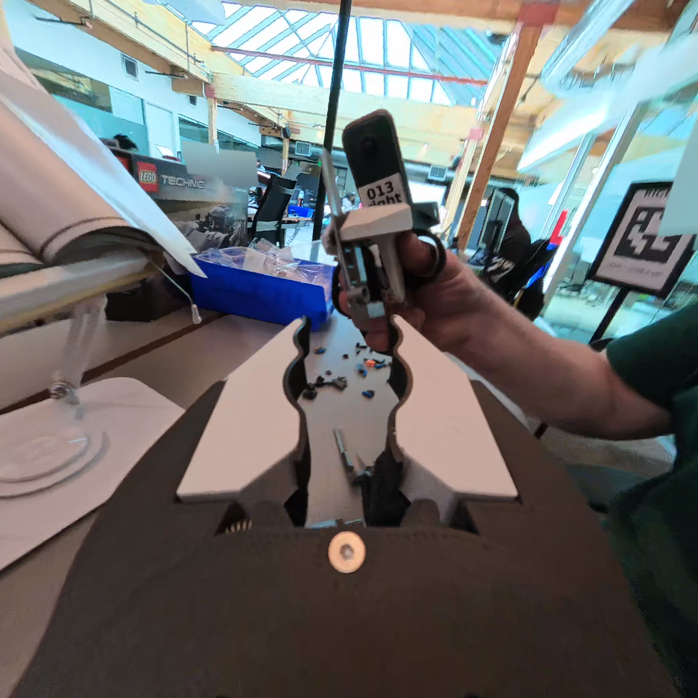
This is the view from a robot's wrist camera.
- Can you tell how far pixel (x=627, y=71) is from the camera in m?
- 3.3 metres.
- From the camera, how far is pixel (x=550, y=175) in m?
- 4.9 metres.
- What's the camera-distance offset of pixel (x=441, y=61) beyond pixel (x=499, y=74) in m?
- 0.7 metres.
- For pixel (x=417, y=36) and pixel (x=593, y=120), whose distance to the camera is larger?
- Pixel (x=417, y=36).
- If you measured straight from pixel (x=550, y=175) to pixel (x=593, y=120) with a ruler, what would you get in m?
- 1.2 metres.
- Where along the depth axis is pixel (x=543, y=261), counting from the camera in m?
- 1.9 metres.
